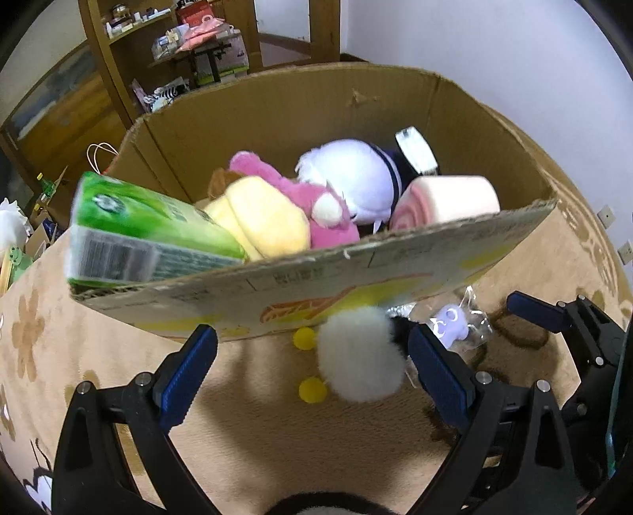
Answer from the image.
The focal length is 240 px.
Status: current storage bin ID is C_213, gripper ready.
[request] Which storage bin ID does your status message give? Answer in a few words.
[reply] C_213
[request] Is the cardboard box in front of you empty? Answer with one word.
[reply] No
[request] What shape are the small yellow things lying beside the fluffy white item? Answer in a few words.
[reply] Small round balls
[request] Which is farther out, the cardboard box at (356, 273) or pixel (448, 434)?
[reply] Pixel (448, 434)
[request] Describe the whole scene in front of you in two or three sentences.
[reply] An open cardboard box holding soft toys, a green packet and a pink roll sits on a beige, patterned fabric surface. A fluffy white item with yellow balls and a clear plastic wrapper with something pale purple inside lie in front of it. Black gripper parts with blue pads show at the bottom, and wooden shelving with assorted items stands in the background beside a white wall.
